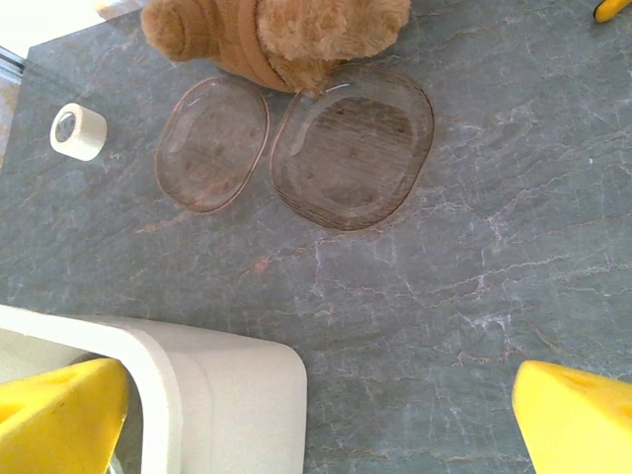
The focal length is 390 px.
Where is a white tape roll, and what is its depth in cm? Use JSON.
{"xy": [77, 130], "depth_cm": 48.6}
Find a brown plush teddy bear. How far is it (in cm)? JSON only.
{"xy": [279, 43], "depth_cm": 29.6}
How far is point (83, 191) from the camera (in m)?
0.52
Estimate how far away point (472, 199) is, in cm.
29.4
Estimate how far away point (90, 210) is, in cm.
50.4
